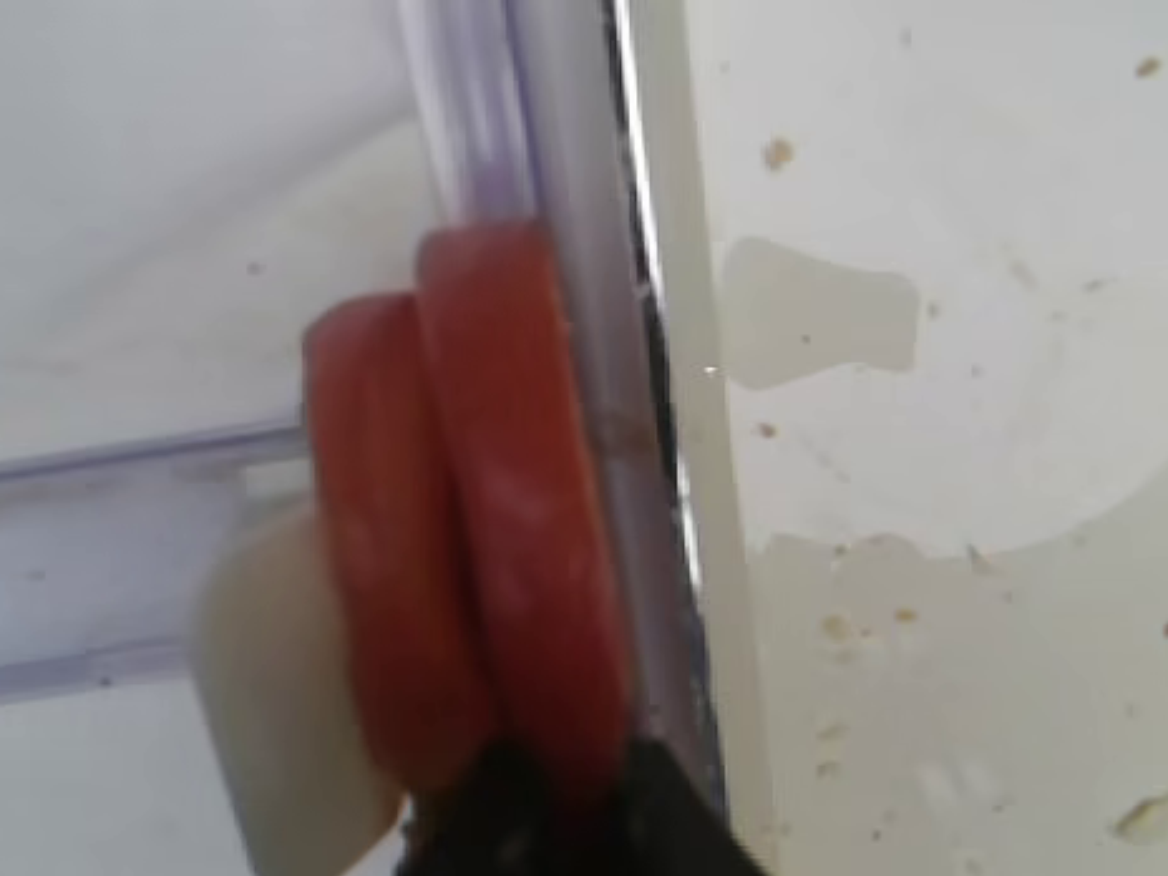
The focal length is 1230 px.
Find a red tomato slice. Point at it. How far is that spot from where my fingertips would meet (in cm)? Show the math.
Where the fingertips would meet: at (582, 828), depth ~ 12.1 cm
Red tomato slice: at (386, 497), depth ~ 10.6 cm
Ahead = object depth - fingertip depth = 10.6 - 12.1 = -1.5 cm
Right of the fingertips ~ -1.7 cm
Down from the fingertips ~ -3.2 cm
Total distance = sqrt(ahead**2 + right**2 + down**2) = sqrt((-1.5)**2 + (-1.7)**2 + (-3.2)**2) = 3.9 cm
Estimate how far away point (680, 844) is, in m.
0.094
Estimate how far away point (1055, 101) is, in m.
0.149
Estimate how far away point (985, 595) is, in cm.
17.5
